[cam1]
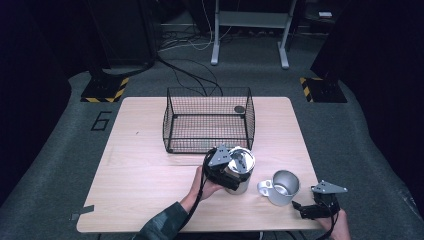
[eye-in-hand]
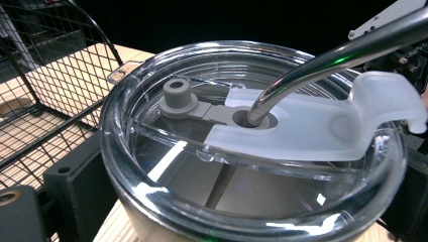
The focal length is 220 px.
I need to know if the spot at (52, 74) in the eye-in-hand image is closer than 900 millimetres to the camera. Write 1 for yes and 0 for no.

1

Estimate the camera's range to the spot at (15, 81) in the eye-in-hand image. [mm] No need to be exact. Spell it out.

three hundred seventy-eight millimetres

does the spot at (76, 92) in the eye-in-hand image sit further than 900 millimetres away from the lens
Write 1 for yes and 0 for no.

0

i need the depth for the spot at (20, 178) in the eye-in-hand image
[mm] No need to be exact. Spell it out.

two hundred thirty-three millimetres

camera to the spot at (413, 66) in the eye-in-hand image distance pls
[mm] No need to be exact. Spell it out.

two hundred twenty-two millimetres

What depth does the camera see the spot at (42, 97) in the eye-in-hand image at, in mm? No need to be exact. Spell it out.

three hundred forty-four millimetres

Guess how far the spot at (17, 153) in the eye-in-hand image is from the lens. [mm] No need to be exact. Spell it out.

one hundred twenty-eight millimetres

